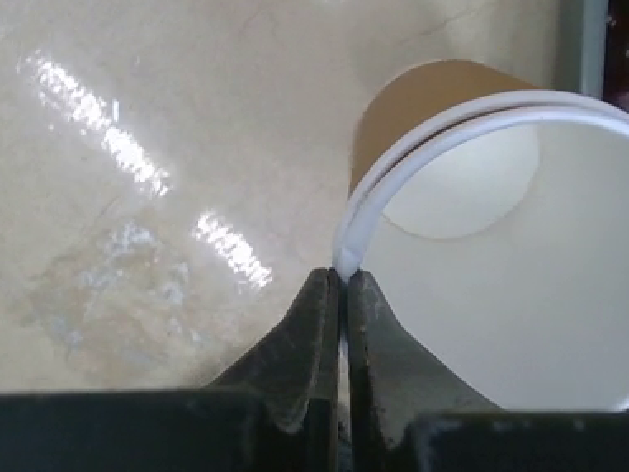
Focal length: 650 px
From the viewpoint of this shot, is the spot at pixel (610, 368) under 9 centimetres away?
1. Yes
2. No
2. No
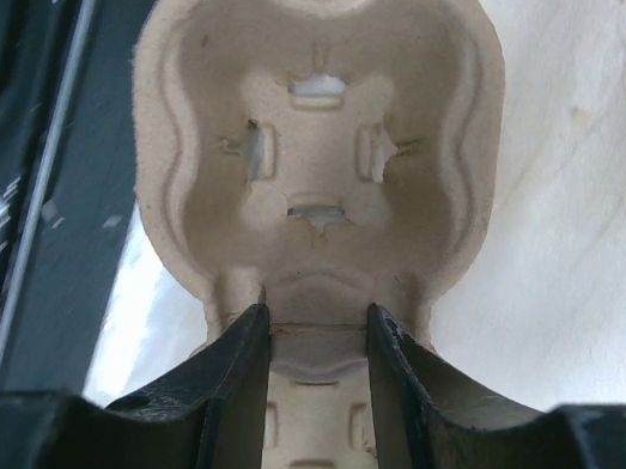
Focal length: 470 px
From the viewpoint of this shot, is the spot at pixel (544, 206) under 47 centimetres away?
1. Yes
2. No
1. Yes
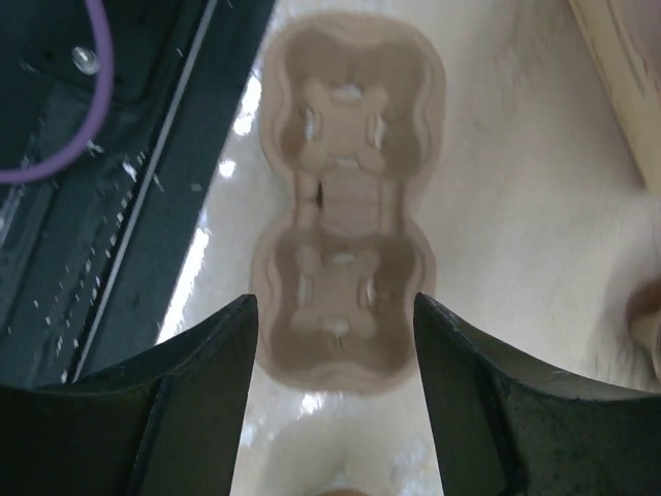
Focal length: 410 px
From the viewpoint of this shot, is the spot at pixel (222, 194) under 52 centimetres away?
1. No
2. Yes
2. Yes
